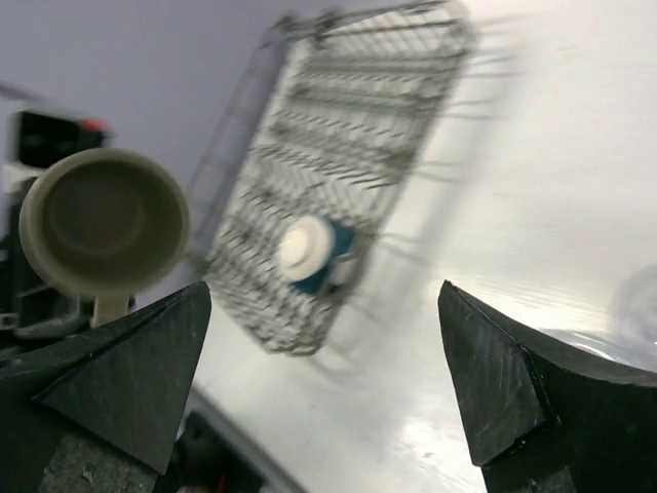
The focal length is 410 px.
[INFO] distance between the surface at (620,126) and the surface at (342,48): 498 mm
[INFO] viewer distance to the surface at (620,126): 375 mm
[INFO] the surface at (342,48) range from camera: 726 mm
